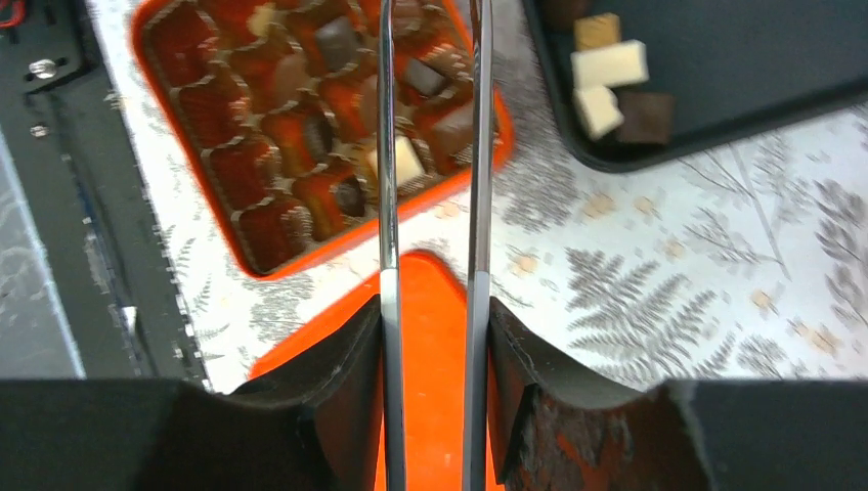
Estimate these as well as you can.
- Which way should the camera pan to push the black tray @ (x=757, y=61) out of the frame as quickly as possible: right or left?
- Left
- Suppose a robot drags the orange compartment box @ (x=260, y=67) a little to the left. Relative to the image, is that toward the centre or away from the centre?
- Away from the centre
